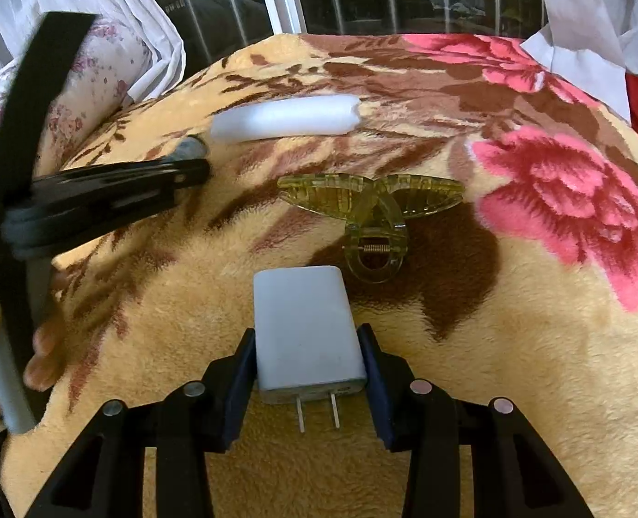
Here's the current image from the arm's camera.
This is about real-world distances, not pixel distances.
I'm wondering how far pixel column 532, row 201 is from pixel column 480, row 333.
About 0.098 m.
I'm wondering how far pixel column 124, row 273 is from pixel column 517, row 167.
About 0.279 m.
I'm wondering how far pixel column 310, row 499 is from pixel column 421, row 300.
About 0.096 m.
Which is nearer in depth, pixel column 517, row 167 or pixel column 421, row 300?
Pixel column 421, row 300.
